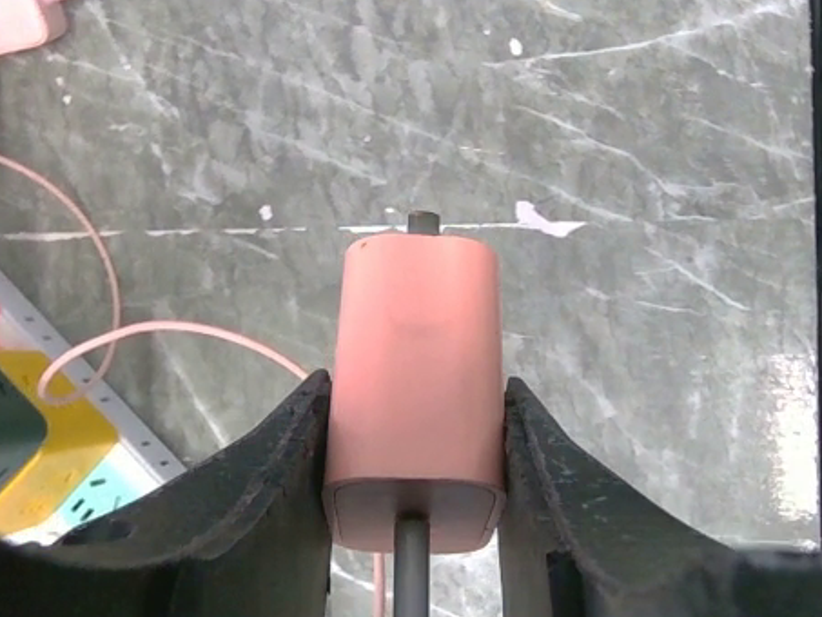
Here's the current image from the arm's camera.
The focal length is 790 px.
### Measuring how far the pink rounded socket block at (412, 445) is from the white power strip at (140, 463), with the tape's end hooked on the white power strip at (140, 463), which way does the tape run across the photo: left or right?
right

### Suppose the robot is aiming for the white power strip at (140, 463) but is positioned above the pink plug at (8, 22) by mistake. To fix this, should it move right or left?
right

### If the camera fired its flash, would the pink plug at (8, 22) catch more of that light than the pink rounded socket block at (412, 445)?
no

### Cutting away the image from the top down, is the pink plug at (8, 22) gone before the pink rounded socket block at (412, 445)?
yes

### If the pink plug at (8, 22) rolls and bumps the pink rounded socket block at (412, 445), does the pink rounded socket block at (412, 445) get pushed right or left as the camera sees it?
right

